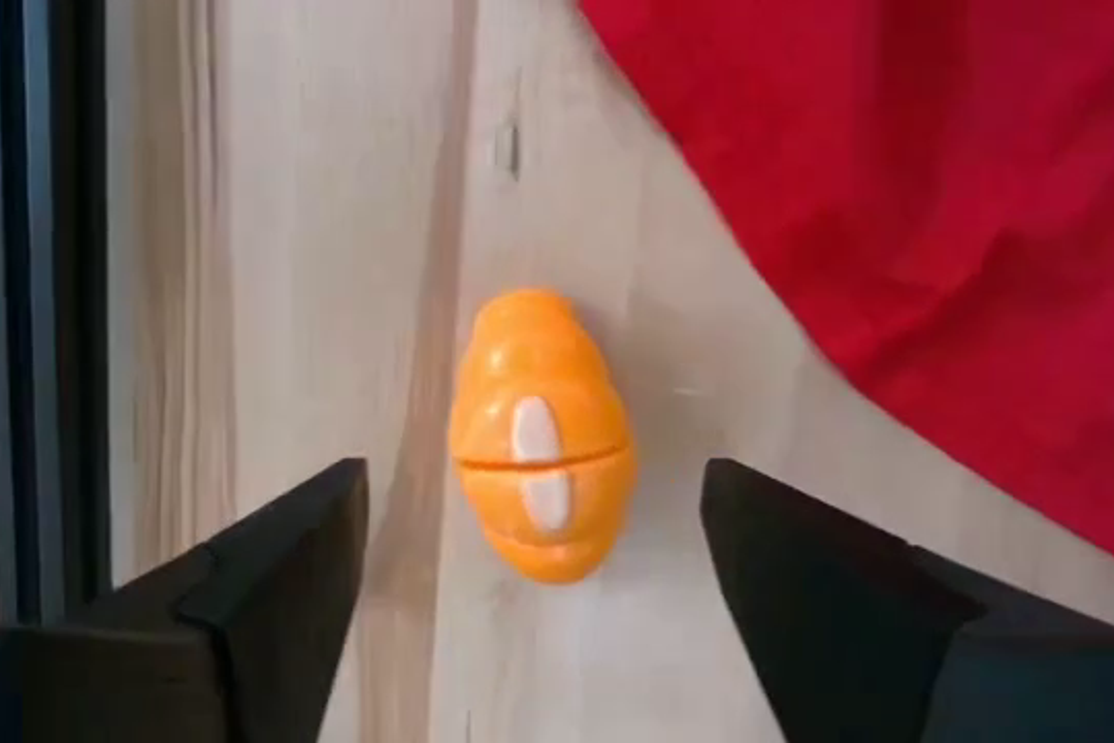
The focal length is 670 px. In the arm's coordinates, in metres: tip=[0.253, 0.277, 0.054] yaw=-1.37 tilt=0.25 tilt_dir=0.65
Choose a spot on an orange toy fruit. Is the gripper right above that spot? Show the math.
Orange toy fruit: at (537, 432)
Going straight down, the gripper lands at: (554, 449)
Offset right in the image ≈ -0.004 m
Offset up in the image ≈ 0.003 m
Image right, in the arm's axes = (cos(yaw), sin(yaw)) = (cos(-1.37), sin(-1.37)) = (0.199, -0.980)
Image up, in the arm's axes = (-sin(yaw), cos(yaw)) = (0.980, 0.199)
Move = offset right · image right + offset up · image up = -0.004 · (0.199, -0.980) + 0.003 · (0.980, 0.199) = (0.002, 0.005) m
Target = tip + move = (0.253, 0.277) + (0.002, 0.005) = (0.255, 0.282) m
Length of the move = √(0.002² + 0.005²) = 0.005 m
Lined up (within 0.02 m)? 0.005 < 0.02, so yes
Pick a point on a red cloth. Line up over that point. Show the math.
Red cloth: at (908, 133)
Going straight down, the gripper lands at: (554, 449)
Offset right in the image ≈ 0.080 m
Offset up in the image ≈ 0.068 m
Image right, in the arm's axes = (cos(yaw), sin(yaw)) = (cos(-1.37), sin(-1.37)) = (0.199, -0.980)
Image up, in the arm's axes = (-sin(yaw), cos(yaw)) = (0.980, 0.199)
Move = offset right · image right + offset up · image up = 0.080 · (0.199, -0.980) + 0.068 · (0.980, 0.199) = (0.083, -0.065) m
Target = tip + move = (0.253, 0.277) + (0.083, -0.065) = (0.336, 0.212) m
Length of the move = √(0.083² + (-0.065)²) = 0.105 m
Lined up already (within 0.02 m)? 0.105 ≥ 0.02, so no
